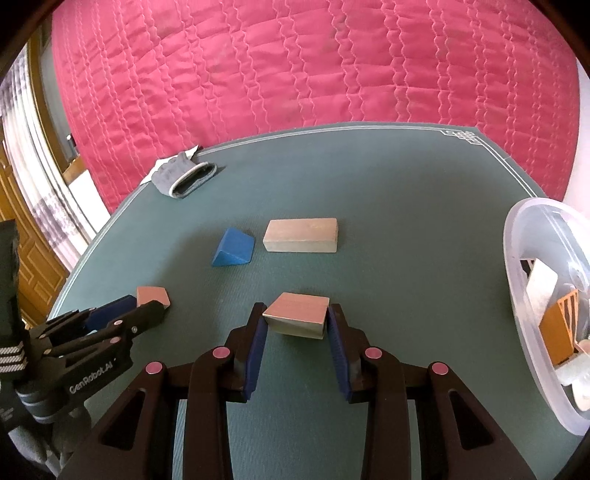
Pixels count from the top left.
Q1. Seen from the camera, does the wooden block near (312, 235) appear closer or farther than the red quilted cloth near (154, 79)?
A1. Closer

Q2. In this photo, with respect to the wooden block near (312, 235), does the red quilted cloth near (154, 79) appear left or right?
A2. Left

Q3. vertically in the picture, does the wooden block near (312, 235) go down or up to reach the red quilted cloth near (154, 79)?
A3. Up

